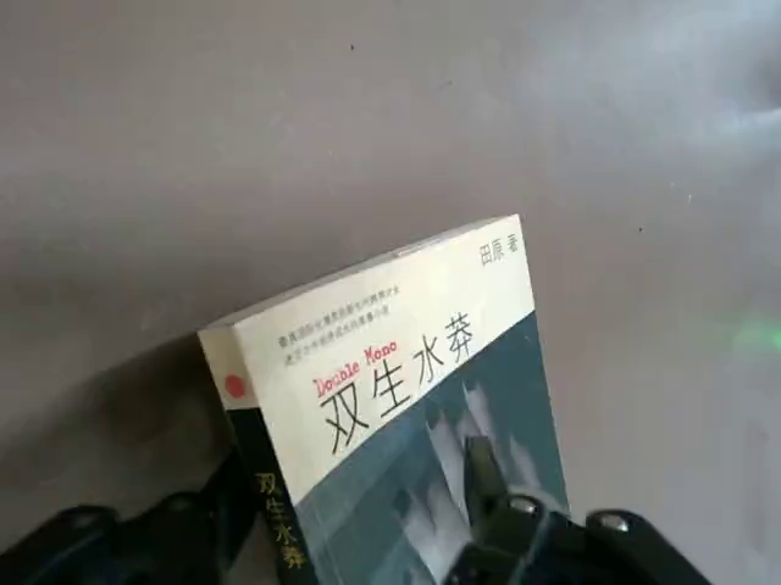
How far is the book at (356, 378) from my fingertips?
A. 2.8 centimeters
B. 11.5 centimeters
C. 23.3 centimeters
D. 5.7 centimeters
A
